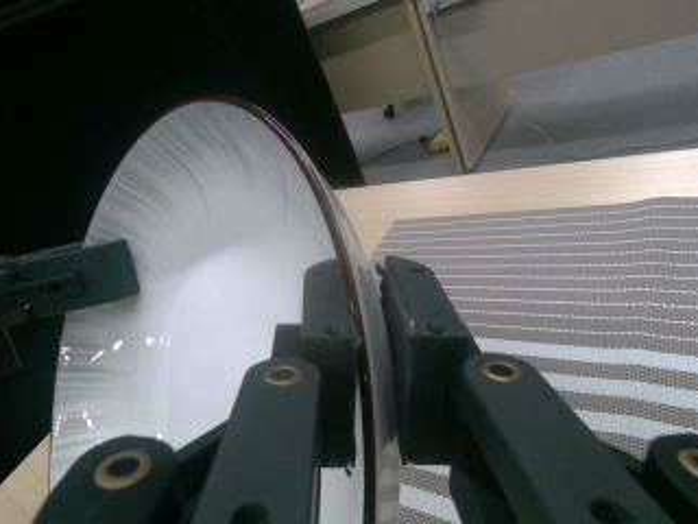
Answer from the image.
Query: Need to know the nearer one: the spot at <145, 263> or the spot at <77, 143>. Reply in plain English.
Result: The spot at <145, 263> is in front.
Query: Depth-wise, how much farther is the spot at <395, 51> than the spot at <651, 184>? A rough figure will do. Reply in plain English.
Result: Just about 128 cm.
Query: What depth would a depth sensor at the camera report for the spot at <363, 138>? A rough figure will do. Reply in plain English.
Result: 263 cm, roughly.
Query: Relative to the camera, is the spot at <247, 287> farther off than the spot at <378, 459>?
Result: Yes.
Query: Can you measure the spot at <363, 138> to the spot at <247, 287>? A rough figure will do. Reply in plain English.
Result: Looks like 255 cm.
